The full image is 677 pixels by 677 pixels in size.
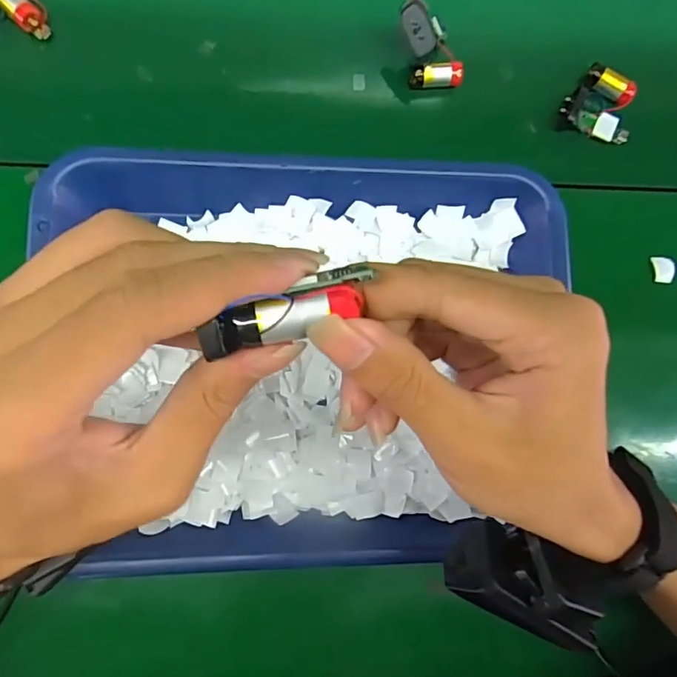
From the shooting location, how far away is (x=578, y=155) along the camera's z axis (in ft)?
1.485

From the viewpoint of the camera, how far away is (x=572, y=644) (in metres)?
0.219

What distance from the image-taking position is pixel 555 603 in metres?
0.199

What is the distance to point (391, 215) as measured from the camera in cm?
35.2

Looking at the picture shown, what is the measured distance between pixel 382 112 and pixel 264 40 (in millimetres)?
211

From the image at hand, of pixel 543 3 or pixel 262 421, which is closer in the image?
pixel 262 421

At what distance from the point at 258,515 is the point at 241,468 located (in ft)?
0.103

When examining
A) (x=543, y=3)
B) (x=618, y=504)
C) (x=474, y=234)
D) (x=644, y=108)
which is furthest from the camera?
(x=543, y=3)

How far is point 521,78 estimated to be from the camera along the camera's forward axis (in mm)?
480

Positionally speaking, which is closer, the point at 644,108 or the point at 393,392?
the point at 393,392

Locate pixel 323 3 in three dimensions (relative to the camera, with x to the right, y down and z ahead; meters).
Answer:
(-0.016, -0.361, 0.545)

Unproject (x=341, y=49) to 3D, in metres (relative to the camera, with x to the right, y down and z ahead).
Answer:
(0.003, -0.323, 0.567)

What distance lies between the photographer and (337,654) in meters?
0.337

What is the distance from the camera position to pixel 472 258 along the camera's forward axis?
1.162 ft

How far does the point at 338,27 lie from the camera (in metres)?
0.555

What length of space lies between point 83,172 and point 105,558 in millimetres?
226

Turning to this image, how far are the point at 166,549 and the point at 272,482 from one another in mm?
70

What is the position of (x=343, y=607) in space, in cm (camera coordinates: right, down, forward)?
(0.3, 18.4, 34.7)

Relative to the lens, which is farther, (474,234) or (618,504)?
(474,234)

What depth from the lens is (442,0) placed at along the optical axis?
20.11 inches

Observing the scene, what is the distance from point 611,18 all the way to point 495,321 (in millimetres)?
445

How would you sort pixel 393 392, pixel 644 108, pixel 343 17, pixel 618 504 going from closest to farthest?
1. pixel 393 392
2. pixel 618 504
3. pixel 644 108
4. pixel 343 17

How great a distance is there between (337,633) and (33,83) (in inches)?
20.29
